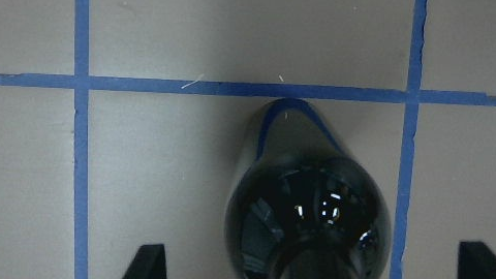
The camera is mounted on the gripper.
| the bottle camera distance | 7 in |
